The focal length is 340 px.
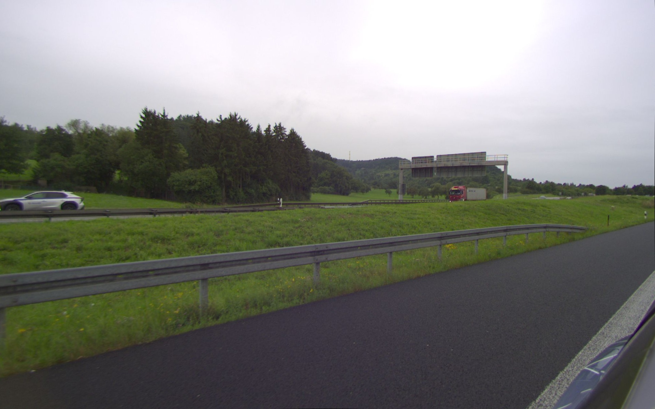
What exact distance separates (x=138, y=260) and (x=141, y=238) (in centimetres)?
130

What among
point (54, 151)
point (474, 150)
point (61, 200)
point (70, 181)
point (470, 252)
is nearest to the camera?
point (470, 252)

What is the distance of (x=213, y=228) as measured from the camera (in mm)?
9754

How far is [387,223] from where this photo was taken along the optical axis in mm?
13740

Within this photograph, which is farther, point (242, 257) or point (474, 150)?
point (474, 150)

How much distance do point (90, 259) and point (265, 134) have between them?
75.2 m

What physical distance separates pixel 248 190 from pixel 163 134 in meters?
18.5

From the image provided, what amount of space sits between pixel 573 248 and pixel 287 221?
9.71 metres

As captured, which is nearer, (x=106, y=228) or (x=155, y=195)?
(x=106, y=228)

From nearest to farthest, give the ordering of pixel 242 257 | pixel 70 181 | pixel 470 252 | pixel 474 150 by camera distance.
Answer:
pixel 242 257
pixel 470 252
pixel 474 150
pixel 70 181

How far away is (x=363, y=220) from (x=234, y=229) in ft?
18.9

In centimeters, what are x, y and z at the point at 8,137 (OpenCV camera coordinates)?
(-5387, -1042, 5793)

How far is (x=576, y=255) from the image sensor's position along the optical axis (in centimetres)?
971

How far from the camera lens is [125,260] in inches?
283

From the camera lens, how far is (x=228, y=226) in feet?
34.7

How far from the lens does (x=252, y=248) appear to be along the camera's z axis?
29.0ft

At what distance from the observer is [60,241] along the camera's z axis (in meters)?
7.68

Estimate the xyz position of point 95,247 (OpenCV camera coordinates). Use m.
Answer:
(-4.92, 0.97, 7.31)

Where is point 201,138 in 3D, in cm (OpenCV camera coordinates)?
(-2513, -1243, 7023)

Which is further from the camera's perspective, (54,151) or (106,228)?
(54,151)

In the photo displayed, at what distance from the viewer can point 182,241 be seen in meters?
8.57

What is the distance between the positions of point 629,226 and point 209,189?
2080 inches

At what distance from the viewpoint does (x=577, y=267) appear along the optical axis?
309 inches
